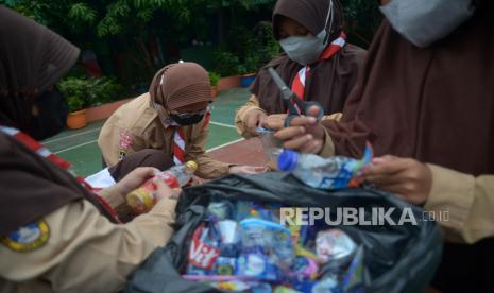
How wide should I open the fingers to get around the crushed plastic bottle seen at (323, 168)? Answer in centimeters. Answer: 6.1 centimeters
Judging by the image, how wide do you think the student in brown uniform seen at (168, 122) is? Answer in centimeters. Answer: 35.3 centimeters
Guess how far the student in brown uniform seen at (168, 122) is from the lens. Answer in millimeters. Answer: 1817 millimeters
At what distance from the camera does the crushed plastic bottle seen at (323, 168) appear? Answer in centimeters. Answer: 103.6 centimeters
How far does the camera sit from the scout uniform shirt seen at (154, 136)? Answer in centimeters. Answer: 184.4 centimeters
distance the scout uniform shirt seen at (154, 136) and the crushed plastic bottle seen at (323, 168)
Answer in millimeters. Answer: 950 millimeters
